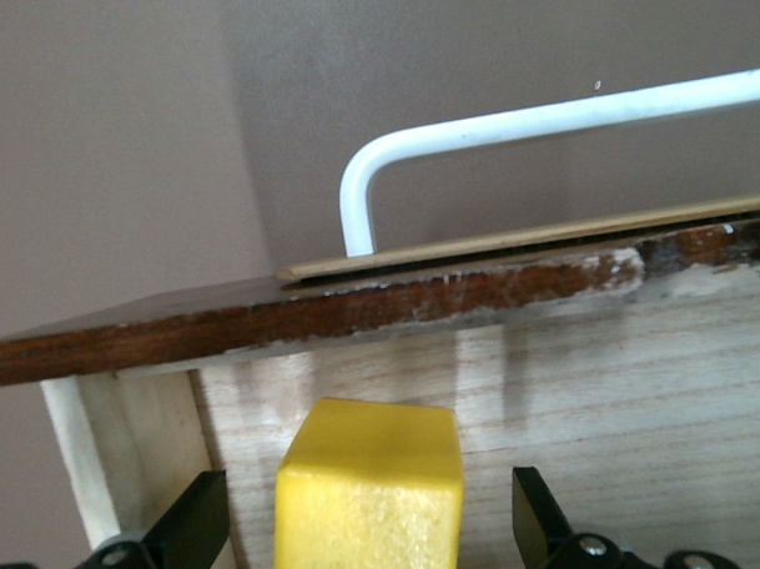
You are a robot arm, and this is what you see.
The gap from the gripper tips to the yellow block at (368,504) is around 1.9 inches.
